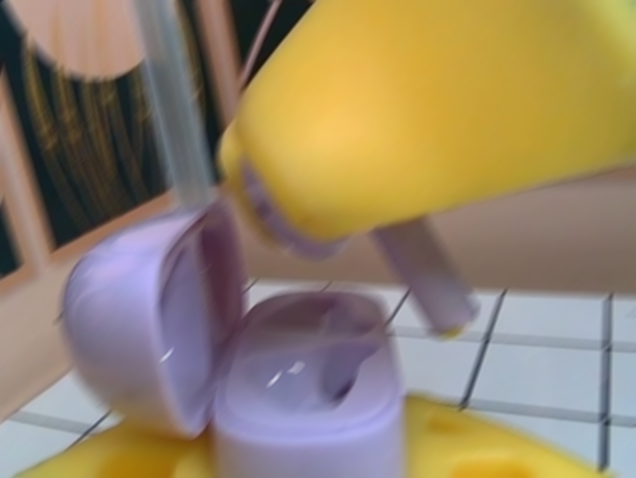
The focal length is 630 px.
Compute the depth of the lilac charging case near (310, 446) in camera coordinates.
5.9cm
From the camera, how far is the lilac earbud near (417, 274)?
7.2cm
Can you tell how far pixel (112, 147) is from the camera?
75.2cm
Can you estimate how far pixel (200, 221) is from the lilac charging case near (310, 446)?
3.6cm
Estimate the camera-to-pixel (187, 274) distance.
7.7cm
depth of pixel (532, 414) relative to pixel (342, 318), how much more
39.4cm
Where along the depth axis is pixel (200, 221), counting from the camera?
8.4cm
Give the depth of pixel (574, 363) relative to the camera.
52.8cm
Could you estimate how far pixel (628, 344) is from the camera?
54.2cm
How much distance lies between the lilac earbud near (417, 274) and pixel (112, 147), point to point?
73.6cm
